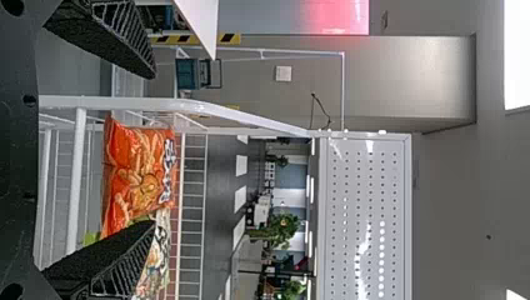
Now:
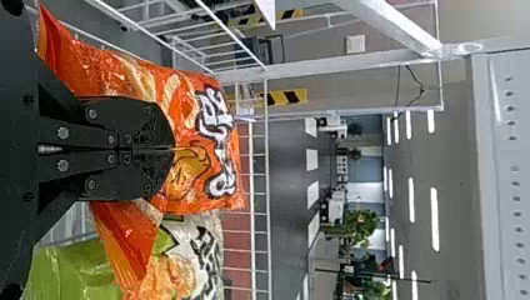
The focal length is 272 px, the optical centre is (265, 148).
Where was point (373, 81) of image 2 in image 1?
[295, 107]
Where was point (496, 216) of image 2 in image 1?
[324, 224]
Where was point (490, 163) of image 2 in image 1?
[323, 196]
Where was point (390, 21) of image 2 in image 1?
[271, 129]
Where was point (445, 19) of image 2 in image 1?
[352, 64]
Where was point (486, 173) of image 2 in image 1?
[321, 201]
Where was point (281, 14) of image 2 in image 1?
[221, 37]
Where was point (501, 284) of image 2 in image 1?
[323, 258]
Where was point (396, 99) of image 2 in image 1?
[311, 124]
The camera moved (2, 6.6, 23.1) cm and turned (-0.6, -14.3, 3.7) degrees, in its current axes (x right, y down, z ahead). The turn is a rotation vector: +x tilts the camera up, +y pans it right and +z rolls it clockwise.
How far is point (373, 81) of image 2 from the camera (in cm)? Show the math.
Match in image 1: (295, 107)
Lens distortion: small
Without the rotation = (295, 107) rotated by (0.6, 14.3, -3.7) degrees = (364, 97)
Parallax in y = 97 - 81 = 16 px
Pixels from centre = 97 - 148 = -51 px
Depth = (focal length * move down - pixels from centre * move ahead) / parallax = (272 * 6.6 - (-51) * 23.1) / 16 = (1795.2 - (-1178.1)) / 16 = 2973.3 / 16 = 185.8 cm
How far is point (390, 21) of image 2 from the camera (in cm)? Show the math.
Match in image 1: (271, 129)
Lens distortion: small
Without the rotation = (271, 129) rotated by (0.6, 14.3, -3.7) degrees = (339, 123)
Parallax in y = 123 - 21 = 102 px
Pixels from centre = 123 - 148 = -25 px
Depth = (focal length * move down - pixels from centre * move ahead) / parallax = (272 * 6.6 - (-25) * 23.1) / 102 = (1795.2 - (-577.5)) / 102 = 2372.7 / 102 = 23.3 cm
